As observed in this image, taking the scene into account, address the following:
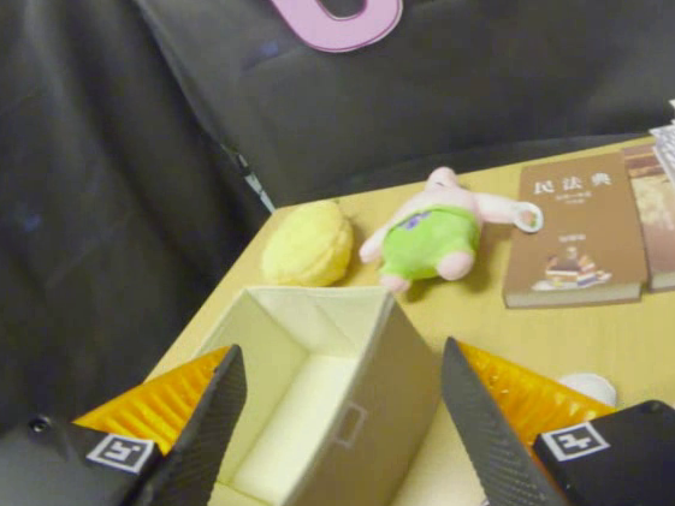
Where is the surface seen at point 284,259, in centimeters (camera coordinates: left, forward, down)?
(8.4, 62.3, 1.2)

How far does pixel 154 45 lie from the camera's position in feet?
2.739

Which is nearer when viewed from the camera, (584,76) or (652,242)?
(652,242)

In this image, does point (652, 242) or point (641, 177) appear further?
point (641, 177)

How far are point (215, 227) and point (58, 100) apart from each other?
0.556 meters

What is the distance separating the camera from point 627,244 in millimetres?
368

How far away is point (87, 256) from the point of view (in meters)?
0.745

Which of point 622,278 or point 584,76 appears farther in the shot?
point 584,76

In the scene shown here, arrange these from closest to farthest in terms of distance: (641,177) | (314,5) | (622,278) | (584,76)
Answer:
1. (622,278)
2. (641,177)
3. (584,76)
4. (314,5)

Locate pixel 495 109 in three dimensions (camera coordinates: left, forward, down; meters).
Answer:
(-0.313, 0.685, -0.314)

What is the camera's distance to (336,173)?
3.132 ft

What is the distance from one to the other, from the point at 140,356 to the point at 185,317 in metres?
0.166

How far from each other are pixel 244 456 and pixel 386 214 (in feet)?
1.756

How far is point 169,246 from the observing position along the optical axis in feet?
3.001

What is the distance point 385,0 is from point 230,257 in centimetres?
81.9

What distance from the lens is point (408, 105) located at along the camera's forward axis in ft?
2.471

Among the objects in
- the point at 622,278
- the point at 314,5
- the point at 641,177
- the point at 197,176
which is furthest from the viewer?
the point at 197,176

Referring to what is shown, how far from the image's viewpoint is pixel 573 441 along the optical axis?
0.069 metres

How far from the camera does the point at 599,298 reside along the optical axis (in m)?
0.368

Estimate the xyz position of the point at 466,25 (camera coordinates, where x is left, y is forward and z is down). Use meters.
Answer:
(-0.238, 0.579, -0.467)

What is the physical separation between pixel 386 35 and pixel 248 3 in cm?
34.1

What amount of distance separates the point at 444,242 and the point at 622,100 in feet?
1.661

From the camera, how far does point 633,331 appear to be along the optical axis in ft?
1.073
